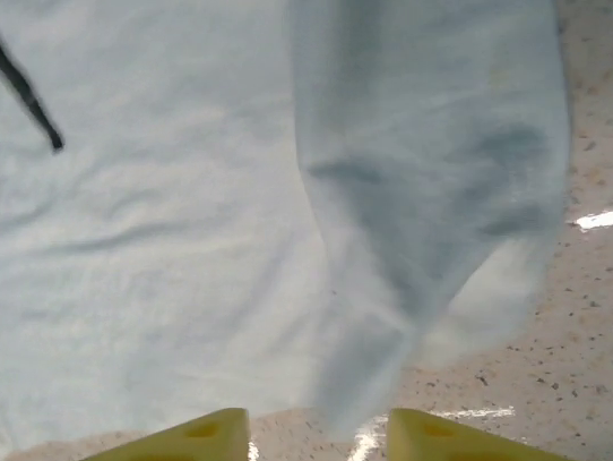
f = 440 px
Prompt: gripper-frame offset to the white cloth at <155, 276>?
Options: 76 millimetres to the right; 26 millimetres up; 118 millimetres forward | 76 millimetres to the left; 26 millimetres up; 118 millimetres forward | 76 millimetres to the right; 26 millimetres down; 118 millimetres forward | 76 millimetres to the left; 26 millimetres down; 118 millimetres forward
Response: 76 millimetres to the left; 26 millimetres down; 118 millimetres forward

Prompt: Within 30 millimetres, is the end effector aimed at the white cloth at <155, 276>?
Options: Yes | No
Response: No

